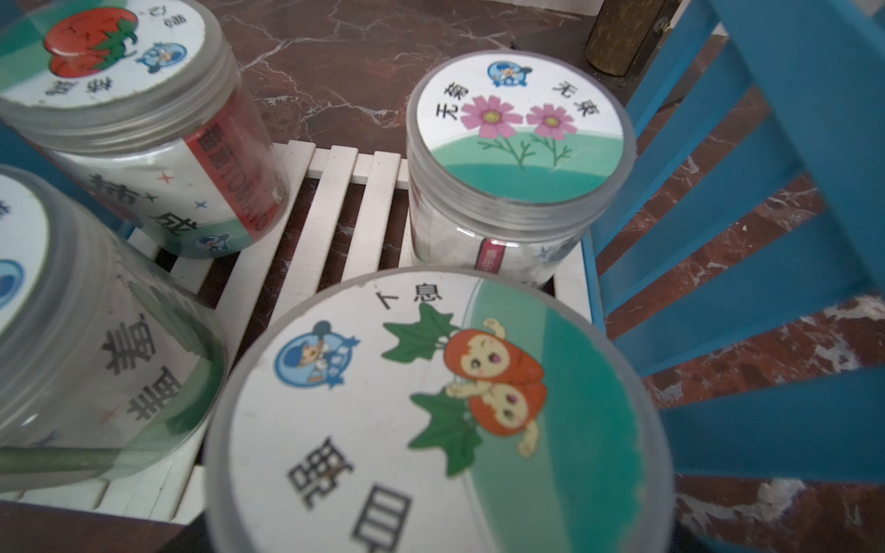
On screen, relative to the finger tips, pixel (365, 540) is lower.
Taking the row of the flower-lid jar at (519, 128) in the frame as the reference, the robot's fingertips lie below it.
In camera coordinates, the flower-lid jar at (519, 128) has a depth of 11.2 centimetres.
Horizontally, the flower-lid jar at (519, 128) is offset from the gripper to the right.
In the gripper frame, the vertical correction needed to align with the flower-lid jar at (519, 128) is 8.3 centimetres up.
